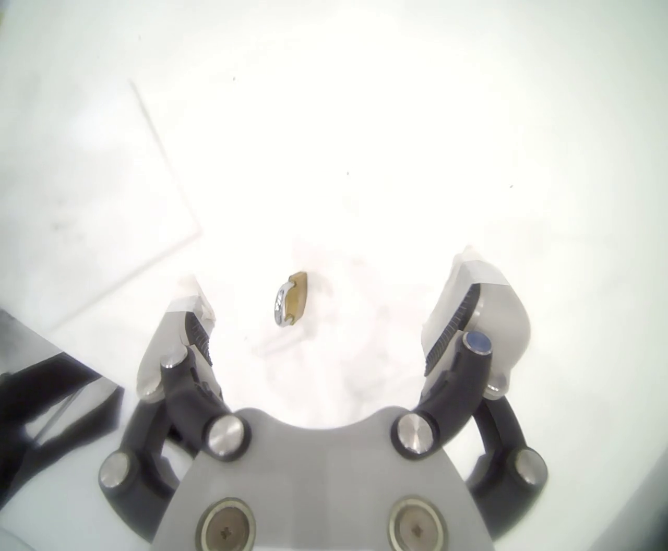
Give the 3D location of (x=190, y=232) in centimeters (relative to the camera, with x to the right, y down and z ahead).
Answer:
(-14.8, -3.4, 26.9)

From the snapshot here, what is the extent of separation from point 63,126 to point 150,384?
406 mm

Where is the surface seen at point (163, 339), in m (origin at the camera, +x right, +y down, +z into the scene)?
(-0.058, 0.027, 0.088)

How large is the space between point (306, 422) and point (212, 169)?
28.5 cm

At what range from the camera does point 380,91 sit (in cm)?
21.9

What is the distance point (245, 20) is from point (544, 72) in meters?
0.277

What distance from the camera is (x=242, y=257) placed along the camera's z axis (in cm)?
26.1

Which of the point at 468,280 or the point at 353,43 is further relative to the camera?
the point at 353,43

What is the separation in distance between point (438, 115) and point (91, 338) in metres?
0.472

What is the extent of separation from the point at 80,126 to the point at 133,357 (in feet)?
0.952

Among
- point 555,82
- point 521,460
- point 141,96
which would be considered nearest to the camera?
point 521,460

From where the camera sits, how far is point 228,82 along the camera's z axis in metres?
0.244

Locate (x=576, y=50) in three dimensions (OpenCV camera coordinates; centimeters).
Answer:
(21.0, -18.0, 18.3)

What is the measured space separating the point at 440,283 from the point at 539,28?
23.3 cm

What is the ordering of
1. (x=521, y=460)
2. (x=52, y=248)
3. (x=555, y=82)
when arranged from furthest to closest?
1. (x=52, y=248)
2. (x=555, y=82)
3. (x=521, y=460)

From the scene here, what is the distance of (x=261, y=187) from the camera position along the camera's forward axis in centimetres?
24.9

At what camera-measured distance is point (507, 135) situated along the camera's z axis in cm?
20.3

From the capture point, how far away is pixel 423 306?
23.2cm

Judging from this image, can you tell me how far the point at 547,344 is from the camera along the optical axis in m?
0.214

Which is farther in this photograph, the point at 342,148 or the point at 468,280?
the point at 342,148

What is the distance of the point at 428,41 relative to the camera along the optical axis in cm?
20.6

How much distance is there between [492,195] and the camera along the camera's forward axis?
211 mm
